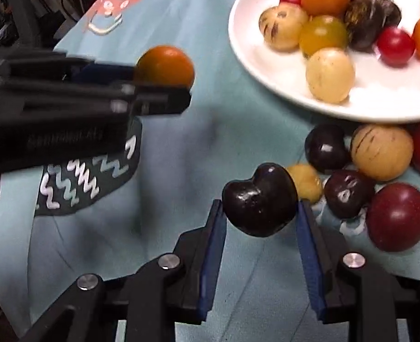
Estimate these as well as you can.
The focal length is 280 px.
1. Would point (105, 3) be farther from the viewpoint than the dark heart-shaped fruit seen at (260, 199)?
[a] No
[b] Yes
[b]
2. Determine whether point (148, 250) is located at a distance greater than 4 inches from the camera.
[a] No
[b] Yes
[b]
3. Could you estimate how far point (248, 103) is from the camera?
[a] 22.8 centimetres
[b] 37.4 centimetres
[a]
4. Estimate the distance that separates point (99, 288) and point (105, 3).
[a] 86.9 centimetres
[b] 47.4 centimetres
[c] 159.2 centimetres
[b]
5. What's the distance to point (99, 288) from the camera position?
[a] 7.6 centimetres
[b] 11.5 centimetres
[a]
